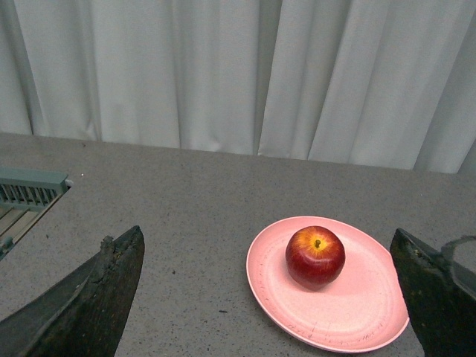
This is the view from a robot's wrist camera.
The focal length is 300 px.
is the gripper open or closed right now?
the gripper is open.
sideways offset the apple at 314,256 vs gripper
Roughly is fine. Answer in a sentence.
The lateral shift required before the jaws line up with the apple at 314,256 is 89mm right.
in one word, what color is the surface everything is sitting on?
gray
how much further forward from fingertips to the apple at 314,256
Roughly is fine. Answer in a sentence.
Along the gripper's pointing direction, the apple at 314,256 lies ahead of the fingertips by 206mm.
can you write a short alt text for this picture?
a dark red apple sits on a pink plate on a gray surface, with gripper fingers at the sides of the view.
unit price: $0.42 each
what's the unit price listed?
the unit price is $0.42 each.
